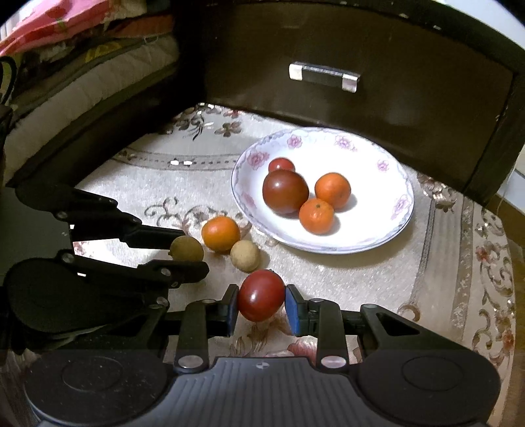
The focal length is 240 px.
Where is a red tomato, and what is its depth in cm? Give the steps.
Pixel: (261, 295)
Endpoints: (242, 315), (279, 276)
Span in the image = sqrt((279 - 242)^2 + (315 - 276)^2) = 54 px
Physical span ≈ 3.1 cm
Distance = focal length * physical span / span in the image = 240 * 3.1 / 54 = 13.8 cm
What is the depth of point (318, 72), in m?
0.247
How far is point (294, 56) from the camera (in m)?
0.261
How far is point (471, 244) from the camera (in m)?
0.201
